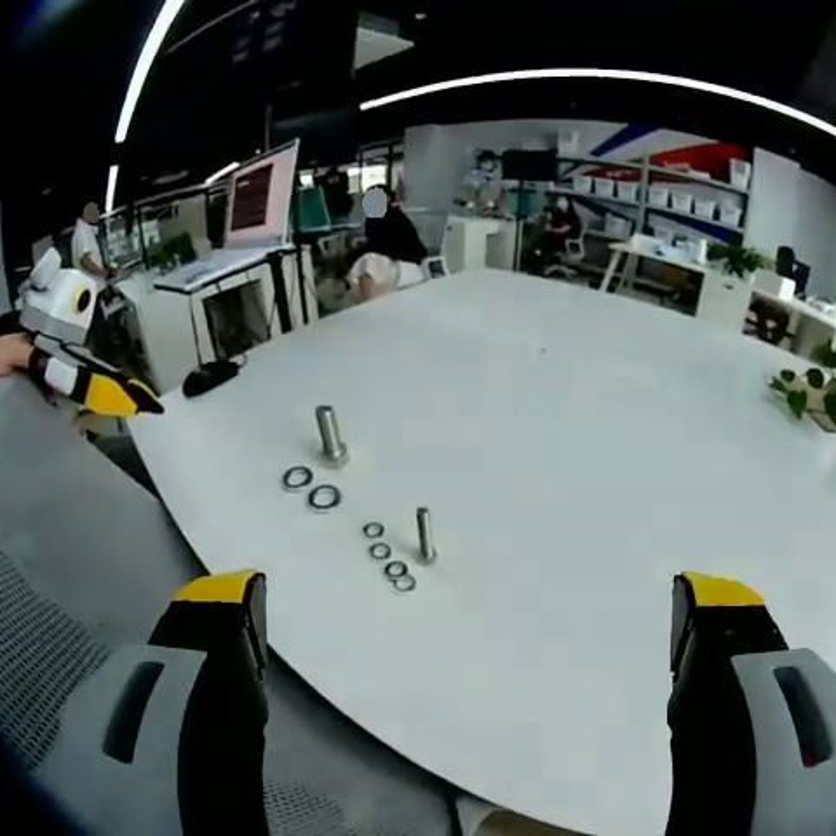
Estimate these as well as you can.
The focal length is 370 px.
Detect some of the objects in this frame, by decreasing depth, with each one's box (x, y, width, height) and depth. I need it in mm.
1. white storage bin: [604, 214, 26, 25]; 4179 mm
2. white storage bin: [617, 181, 20, 21]; 3875 mm
3. white storage bin: [648, 186, 23, 21]; 3672 mm
4. white storage bin: [671, 192, 22, 20]; 3498 mm
5. white storage bin: [693, 199, 23, 20]; 3351 mm
6. green potted plant: [707, 242, 65, 37]; 2212 mm
7. black computer mouse: [183, 359, 56, 40]; 528 mm
8. small metal bolt: [315, 406, 33, 63]; 380 mm
9. metal washer: [282, 465, 32, 28]; 369 mm
10. metal washer: [307, 484, 34, 28]; 345 mm
11. small metal bolt: [416, 507, 21, 56]; 283 mm

